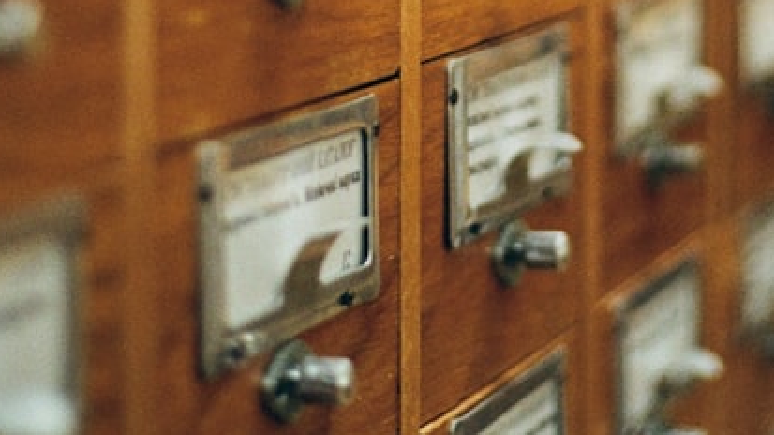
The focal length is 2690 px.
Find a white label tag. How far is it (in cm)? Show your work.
Position in the image: (293, 222)
Edges: (222, 317), (368, 132)
Size in pixels = √((368 − 222)² + (317 − 132)²) = 236 px
Physical size ≈ 6.7 cm
Distance = focal length × physical size / size in pixels = 2690 × 6.7 / 236 = 76.4 cm
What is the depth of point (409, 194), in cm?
83.5
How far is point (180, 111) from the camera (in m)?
0.721
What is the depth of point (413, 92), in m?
0.834
